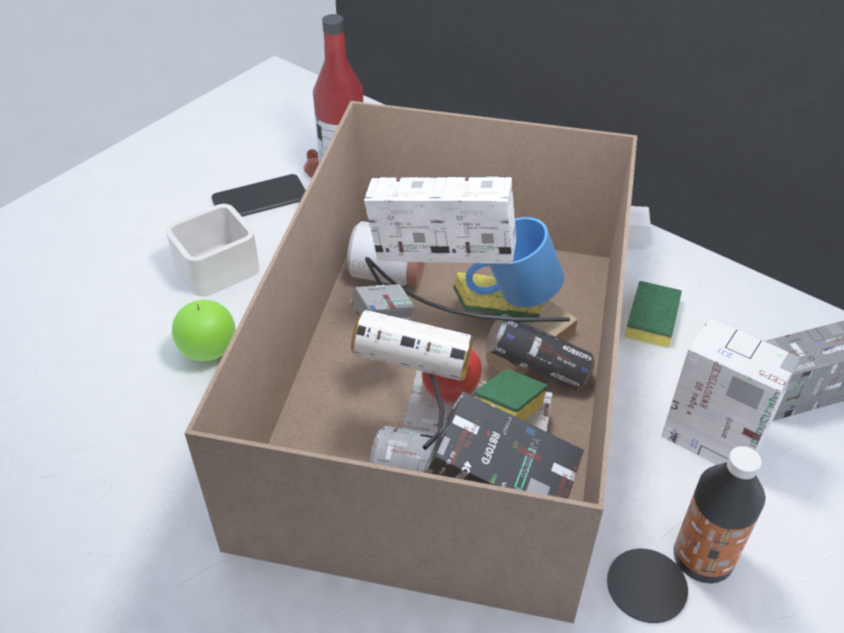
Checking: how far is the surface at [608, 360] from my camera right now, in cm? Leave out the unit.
100.0
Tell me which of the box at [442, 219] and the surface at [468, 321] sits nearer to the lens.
box at [442, 219]
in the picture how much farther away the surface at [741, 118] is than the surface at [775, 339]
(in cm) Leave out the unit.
31.4
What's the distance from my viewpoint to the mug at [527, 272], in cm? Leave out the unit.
114.2
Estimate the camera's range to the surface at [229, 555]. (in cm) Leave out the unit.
102.7
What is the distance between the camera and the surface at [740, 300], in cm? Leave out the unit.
131.8
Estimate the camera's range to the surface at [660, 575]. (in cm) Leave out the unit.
100.6
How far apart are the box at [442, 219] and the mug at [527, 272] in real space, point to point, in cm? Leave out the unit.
13.2
